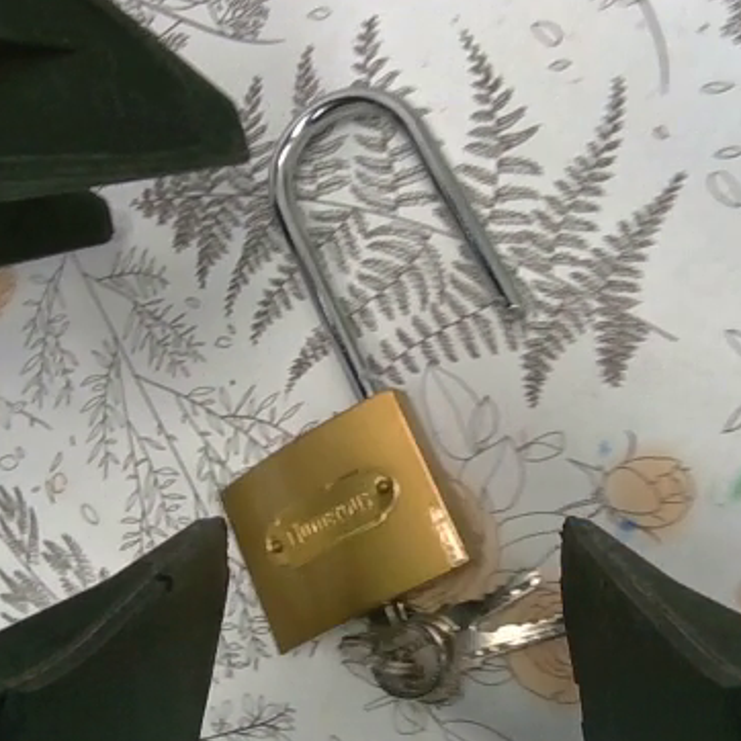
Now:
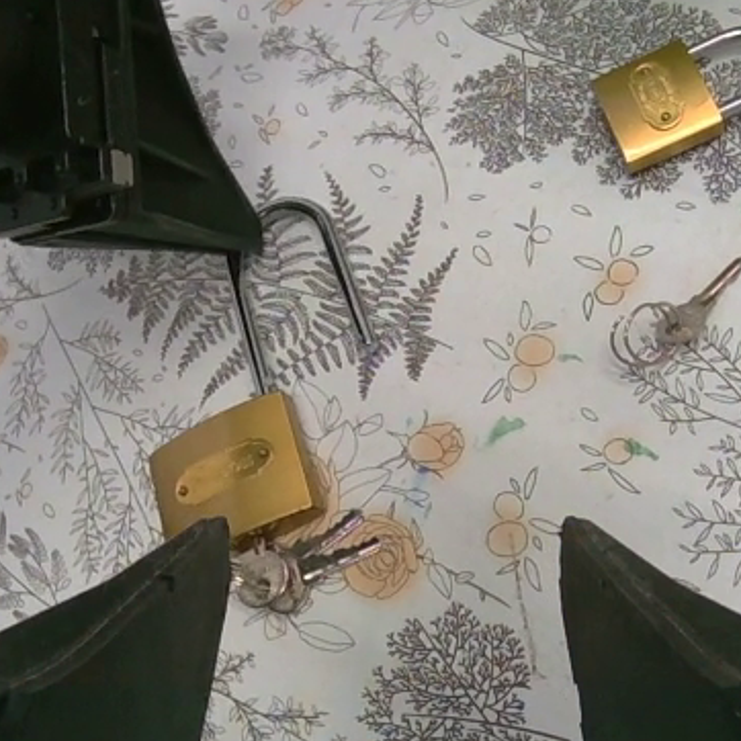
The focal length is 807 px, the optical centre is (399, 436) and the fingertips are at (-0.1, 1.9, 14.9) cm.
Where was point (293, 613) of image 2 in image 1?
[436, 704]
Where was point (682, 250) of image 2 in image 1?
out of view
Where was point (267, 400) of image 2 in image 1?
[374, 405]
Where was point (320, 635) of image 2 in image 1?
[475, 740]
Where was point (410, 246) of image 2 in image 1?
[604, 165]
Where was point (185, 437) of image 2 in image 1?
[268, 462]
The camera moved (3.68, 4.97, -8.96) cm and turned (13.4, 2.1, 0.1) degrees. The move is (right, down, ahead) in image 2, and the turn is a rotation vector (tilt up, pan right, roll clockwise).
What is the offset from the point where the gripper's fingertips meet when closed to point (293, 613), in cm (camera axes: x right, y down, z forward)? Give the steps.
Match in image 1: (436, 704)
Lens distortion: small
Without the rotation = (436, 704) rotated by (-13.4, -2.1, -0.1) degrees = (410, 935)
Parallax in y = 935 - 613 = 322 px
Pixels from centre = 935 - 436 = 499 px
Depth = (focal length * move down - pixels from centre * move ahead) / parallax = (807 * 4.97 - 499 * (-8.96)) / 322 = (4010.79 - (-4471.04)) / 322 = 8481.83 / 322 = 26.3 cm
Right of the camera = (x - centre x) * depth / focal length = (293 - 399) * 26.3 / 807 = -3.5 cm
Down from the camera = (y - centre y) * depth / focal length = (613 - 436) * 26.3 / 807 = 5.8 cm
From the fingertips = (right, down, depth) - fingertips = (-3.5, 5.8, 26.3) - (-0.1, 1.9, 14.9) = (-3.4, 3.9, 11.4) cm
If I closed now, would that point be between the fingertips? no
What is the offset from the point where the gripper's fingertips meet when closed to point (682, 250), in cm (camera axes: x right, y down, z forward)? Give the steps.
Match in image 1: out of view, so can't triangulate
Depth ≈ 24.8 cm
Right of the camera = (x - centre x) * depth / focal length = (682 - 399) * 24.8 / 807 = 8.7 cm
Down from the camera = (y - centre y) * depth / focal length = (250 - 436) * 24.8 / 807 = -5.7 cm
From the fingertips = (right, down, depth) - fingertips = (8.7, -5.7, 24.8) - (-0.1, 1.9, 14.9) = (8.8, -7.6, 9.9) cm
If I closed now, would that point be between the fingertips? no
